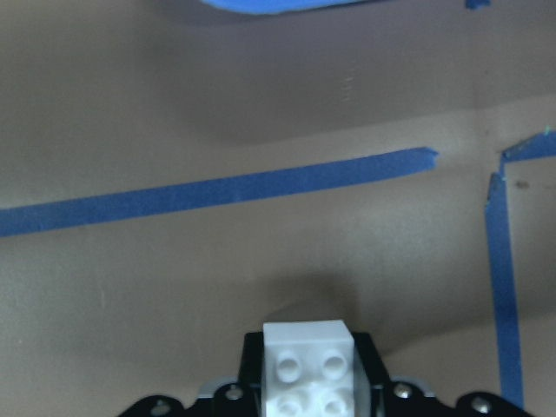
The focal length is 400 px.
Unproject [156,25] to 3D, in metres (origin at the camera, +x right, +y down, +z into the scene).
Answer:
(-0.046, -0.069, 0.150)

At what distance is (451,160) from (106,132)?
13.6 cm

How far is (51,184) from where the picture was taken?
15.3 centimetres

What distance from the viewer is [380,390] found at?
0.391ft

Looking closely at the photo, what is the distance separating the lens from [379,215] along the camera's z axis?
0.164 meters

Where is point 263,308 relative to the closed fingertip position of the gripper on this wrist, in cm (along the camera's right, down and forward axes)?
(-1.9, -1.7, 0.3)

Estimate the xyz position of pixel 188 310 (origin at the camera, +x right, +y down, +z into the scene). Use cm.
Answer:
(-3.7, 4.0, 16.1)

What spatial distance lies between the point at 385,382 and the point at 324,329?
0.113 ft

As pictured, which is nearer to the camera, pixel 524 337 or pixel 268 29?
pixel 268 29

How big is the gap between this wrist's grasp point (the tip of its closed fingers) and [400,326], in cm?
4.0

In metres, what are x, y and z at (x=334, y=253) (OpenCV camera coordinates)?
(0.022, 0.017, 0.164)

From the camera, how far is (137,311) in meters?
0.160

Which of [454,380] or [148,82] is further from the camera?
[454,380]

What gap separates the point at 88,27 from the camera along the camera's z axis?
148mm

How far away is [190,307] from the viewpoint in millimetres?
161

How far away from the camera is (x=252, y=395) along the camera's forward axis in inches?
4.50

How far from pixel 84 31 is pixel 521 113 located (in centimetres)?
17.4

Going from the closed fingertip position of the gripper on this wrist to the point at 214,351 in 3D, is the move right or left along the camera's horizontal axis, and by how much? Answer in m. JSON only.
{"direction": "left", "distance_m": 0.039}

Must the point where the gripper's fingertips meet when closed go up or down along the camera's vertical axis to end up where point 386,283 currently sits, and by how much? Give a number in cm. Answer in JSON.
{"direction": "up", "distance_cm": 2.7}

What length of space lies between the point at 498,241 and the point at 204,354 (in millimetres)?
130

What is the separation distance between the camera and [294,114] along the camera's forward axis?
15.7 centimetres

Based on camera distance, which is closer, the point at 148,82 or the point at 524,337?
the point at 148,82

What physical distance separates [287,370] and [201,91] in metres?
0.107

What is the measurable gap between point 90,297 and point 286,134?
100 mm

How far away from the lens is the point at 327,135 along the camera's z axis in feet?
0.522
